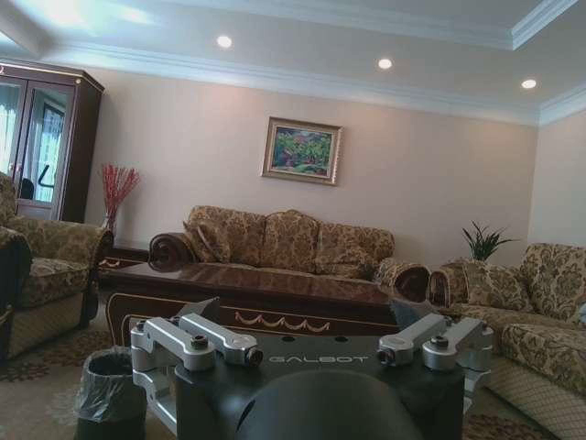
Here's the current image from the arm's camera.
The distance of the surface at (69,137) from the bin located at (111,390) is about 3.01 m.
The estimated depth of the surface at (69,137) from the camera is 3.36 m.
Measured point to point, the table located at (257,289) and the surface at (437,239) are 2.78 m apart.
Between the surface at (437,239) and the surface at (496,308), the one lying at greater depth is the surface at (437,239).
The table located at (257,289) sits 1.70 m from the camera.
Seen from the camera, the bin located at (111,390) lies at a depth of 1.13 m.
